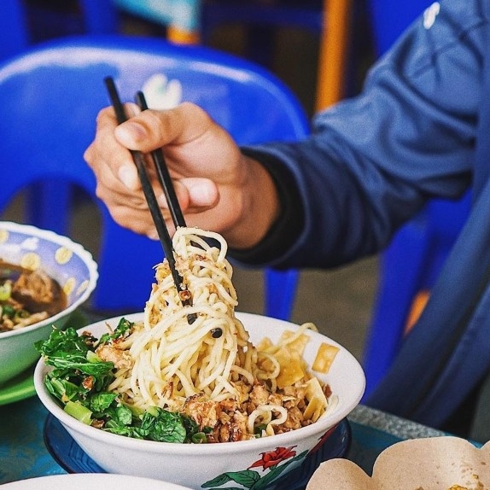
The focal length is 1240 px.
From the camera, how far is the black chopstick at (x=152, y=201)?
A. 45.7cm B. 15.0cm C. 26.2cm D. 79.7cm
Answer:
D. 79.7cm
